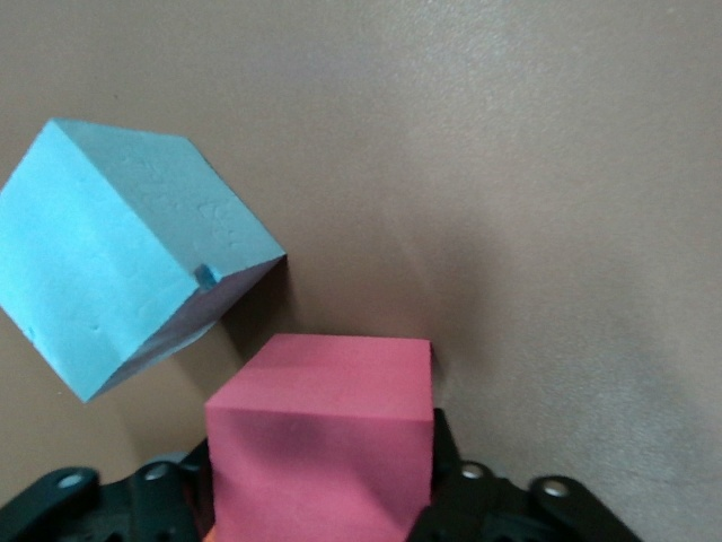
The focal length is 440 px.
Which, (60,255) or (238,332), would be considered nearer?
(60,255)

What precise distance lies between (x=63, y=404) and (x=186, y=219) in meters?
0.151

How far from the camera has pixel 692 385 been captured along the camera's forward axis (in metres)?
0.145

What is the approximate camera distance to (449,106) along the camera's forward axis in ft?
0.480

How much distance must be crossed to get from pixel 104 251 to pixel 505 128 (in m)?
0.128

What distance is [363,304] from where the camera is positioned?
0.168 metres

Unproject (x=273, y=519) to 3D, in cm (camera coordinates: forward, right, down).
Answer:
(11.9, -2.5, 6.7)

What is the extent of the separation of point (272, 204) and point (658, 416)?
15.8cm

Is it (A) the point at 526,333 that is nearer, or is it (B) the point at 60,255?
(B) the point at 60,255

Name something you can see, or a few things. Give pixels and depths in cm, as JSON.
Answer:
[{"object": "light-blue cube", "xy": [119, 254], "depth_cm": 12.0}]

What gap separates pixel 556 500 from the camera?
10.1 cm

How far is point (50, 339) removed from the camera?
132 mm

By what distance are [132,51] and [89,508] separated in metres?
0.161

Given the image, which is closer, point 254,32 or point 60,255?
point 60,255

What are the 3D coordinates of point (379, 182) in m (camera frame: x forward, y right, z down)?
(0.157, 0.005, -0.033)

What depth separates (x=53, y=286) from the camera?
5.03 inches

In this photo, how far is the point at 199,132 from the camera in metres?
0.170

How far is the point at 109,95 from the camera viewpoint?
176mm
